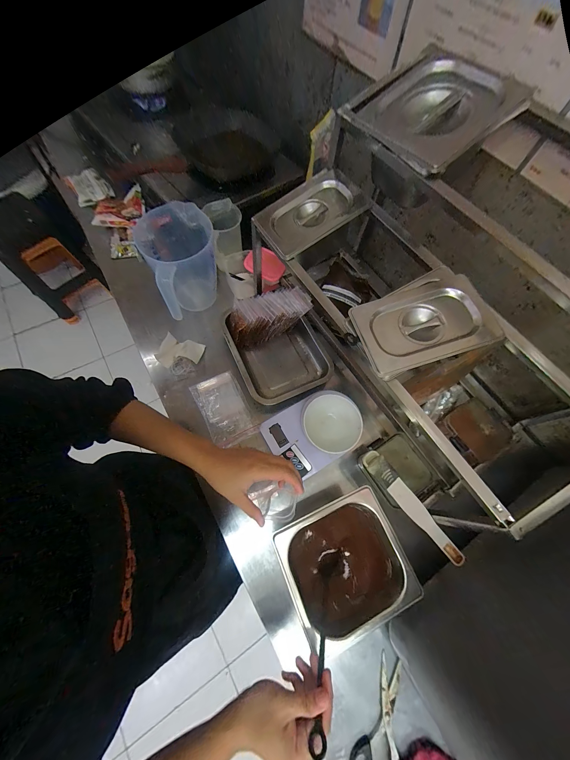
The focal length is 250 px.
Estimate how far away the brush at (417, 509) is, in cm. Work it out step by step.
Edges: (364, 453), (459, 566)
Physical span across the view ≈ 25.3 cm
Span in pixels = √((459 − 364)² + (566 − 453)²) = 148 px
Depth = focal length × physical span / span in pixels = 250 × 25.3 / 148 = 42.7 cm
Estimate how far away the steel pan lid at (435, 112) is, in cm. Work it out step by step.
Edges: (339, 113), (531, 92)
Physical span across the view ≈ 27.8 cm
Span in pixels = √((531 − 339)² + (113 − 92)²) = 193 px
Depth = focal length × physical span / span in pixels = 250 × 27.8 / 193 = 36.0 cm
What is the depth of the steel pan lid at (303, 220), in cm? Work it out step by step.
Edges: (265, 242), (353, 184)
Physical span across the view ≈ 18.8 cm
Span in pixels = √((353 − 265)² + (242 − 184)²) = 105 px
Depth = focal length × physical span / span in pixels = 250 × 18.8 / 105 = 44.8 cm
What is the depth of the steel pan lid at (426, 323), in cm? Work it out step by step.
Edges: (365, 353), (482, 298)
Physical span across the view ≈ 18.0 cm
Span in pixels = √((482 − 365)² + (353 − 298)²) = 129 px
Depth = focal length × physical span / span in pixels = 250 × 18.0 / 129 = 34.9 cm
